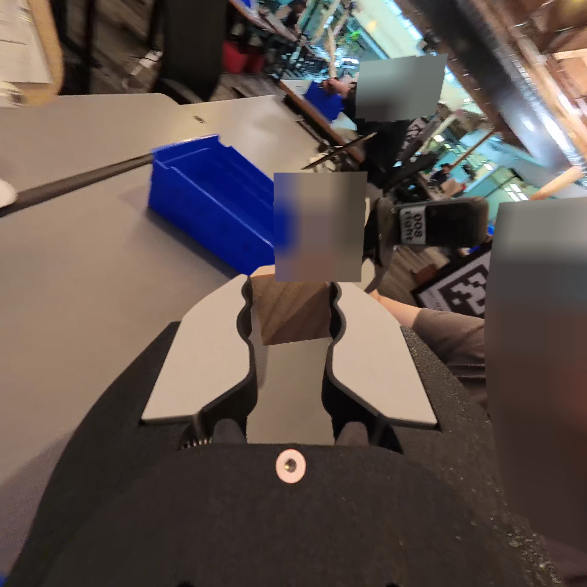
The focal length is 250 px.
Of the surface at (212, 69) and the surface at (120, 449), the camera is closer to the surface at (120, 449).
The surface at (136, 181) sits 44.8 cm from the camera.
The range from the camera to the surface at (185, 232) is 44.4 cm.
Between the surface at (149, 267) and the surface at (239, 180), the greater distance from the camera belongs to the surface at (239, 180).
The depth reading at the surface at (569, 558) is 23.6 cm.
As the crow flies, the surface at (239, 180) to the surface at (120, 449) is 58.5 cm.
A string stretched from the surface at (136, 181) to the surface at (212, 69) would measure 127.5 cm.
